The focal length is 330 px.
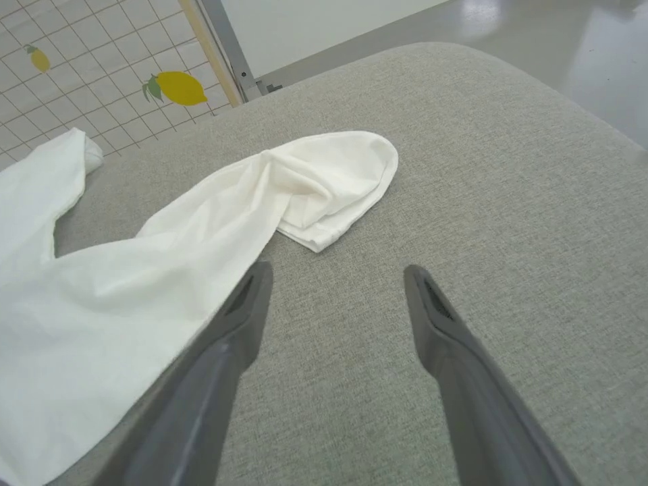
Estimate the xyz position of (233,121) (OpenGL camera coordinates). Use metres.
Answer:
(-0.084, 0.113, -0.308)

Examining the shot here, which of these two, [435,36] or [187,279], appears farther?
[435,36]

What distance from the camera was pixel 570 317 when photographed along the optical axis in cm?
15.5

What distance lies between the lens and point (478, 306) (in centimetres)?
16.5

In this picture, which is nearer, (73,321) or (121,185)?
(73,321)

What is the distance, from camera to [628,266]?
16.6 cm

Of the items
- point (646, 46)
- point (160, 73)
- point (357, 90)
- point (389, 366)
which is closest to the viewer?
point (389, 366)

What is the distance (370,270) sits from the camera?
18.5cm

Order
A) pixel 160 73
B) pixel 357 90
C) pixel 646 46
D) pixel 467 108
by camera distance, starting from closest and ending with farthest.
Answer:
1. pixel 467 108
2. pixel 357 90
3. pixel 160 73
4. pixel 646 46

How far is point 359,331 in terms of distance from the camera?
16.6 centimetres

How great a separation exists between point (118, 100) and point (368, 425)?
0.81 m

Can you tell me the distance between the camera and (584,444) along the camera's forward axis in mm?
127

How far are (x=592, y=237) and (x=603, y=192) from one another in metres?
0.04

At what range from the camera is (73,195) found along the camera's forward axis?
10.72 inches

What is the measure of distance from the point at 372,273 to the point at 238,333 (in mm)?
114

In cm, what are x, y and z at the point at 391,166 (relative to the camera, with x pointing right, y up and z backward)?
(4.3, 4.9, -21.1)

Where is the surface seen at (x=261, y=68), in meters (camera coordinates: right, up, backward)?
(-0.172, 0.482, -0.911)

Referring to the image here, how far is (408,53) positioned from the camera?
0.33m

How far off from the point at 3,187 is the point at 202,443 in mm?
333

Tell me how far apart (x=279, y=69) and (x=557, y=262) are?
3.156 ft

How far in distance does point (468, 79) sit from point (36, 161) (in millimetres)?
384

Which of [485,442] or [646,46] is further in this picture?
[646,46]

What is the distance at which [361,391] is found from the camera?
151 millimetres
